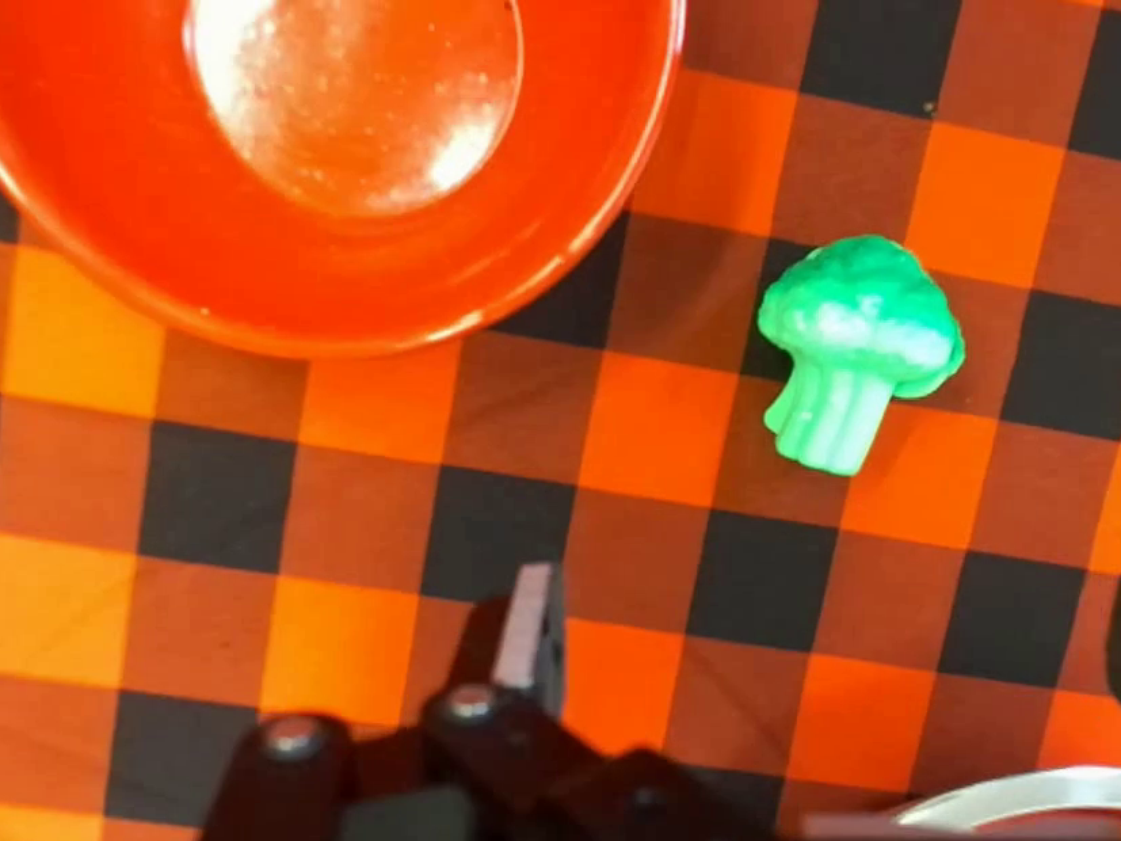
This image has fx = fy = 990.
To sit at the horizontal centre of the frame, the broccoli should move left.
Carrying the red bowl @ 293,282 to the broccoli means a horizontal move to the right in the frame.
